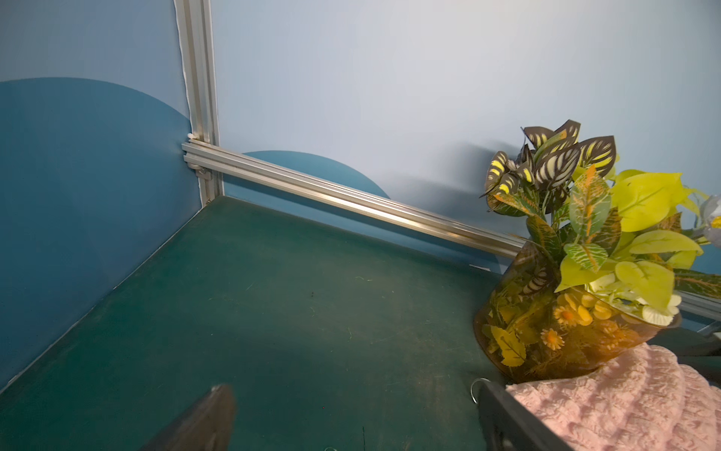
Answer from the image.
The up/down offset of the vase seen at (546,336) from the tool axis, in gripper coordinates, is 14 cm down.
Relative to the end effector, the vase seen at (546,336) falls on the right.
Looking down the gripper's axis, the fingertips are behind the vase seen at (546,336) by 16 cm.
